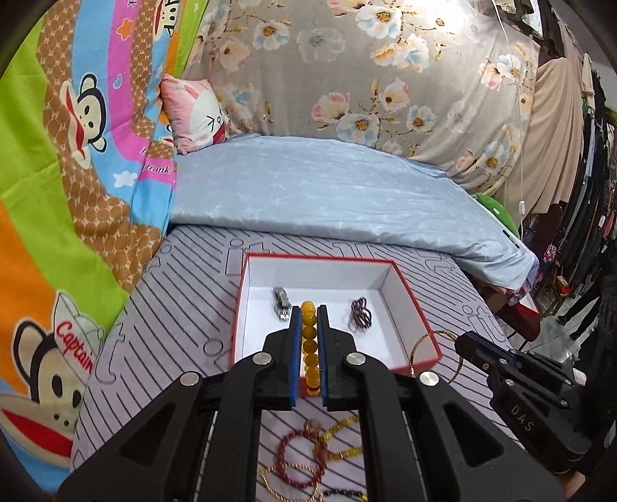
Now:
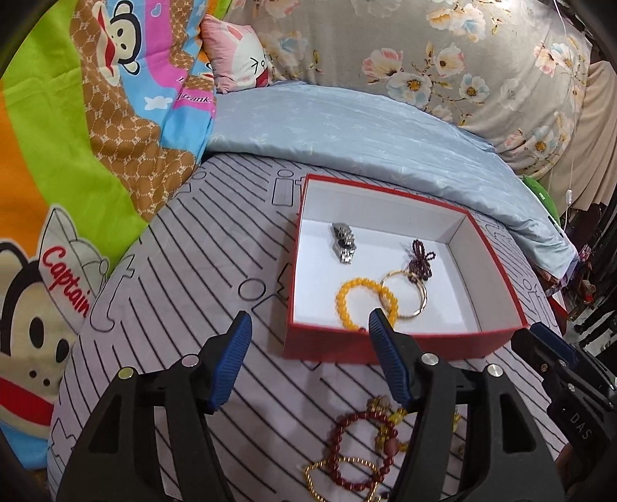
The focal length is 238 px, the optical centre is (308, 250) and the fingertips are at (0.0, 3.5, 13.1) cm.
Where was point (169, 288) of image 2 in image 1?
[153, 348]
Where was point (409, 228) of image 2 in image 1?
[340, 282]
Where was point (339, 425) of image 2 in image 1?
[282, 441]
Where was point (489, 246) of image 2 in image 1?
[410, 291]
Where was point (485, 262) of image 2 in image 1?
[408, 306]
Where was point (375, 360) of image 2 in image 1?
[307, 393]
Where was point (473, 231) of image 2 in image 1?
[397, 279]
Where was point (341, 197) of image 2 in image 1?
[277, 267]
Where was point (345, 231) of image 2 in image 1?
[282, 295]
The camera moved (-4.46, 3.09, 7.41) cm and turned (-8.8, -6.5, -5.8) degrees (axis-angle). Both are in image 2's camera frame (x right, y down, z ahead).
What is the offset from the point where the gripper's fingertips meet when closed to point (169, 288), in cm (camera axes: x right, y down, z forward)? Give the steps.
In image 1: (153, 348)
Lens distortion: too large to triangulate
Depth ~ 19.7 cm
Right of the camera ~ -13.2 cm
Down from the camera ~ 3.6 cm
From the fingertips = (right, down, depth) - fingertips = (-13.2, 3.6, 19.7) - (0.0, 3.5, 13.1) = (-13.2, 0.1, 6.6) cm
Between the fingers? no
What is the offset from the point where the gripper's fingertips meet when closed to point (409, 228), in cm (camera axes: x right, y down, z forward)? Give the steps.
In image 1: (340, 282)
Lens distortion: too large to triangulate
Depth ~ 29.8 cm
Right of the camera ~ 13.5 cm
Down from the camera ~ -3.1 cm
From the fingertips = (right, down, depth) - fingertips = (13.5, -3.1, 29.8) - (0.0, 3.5, 13.1) = (13.5, -6.6, 16.7) cm
Between the fingers? no
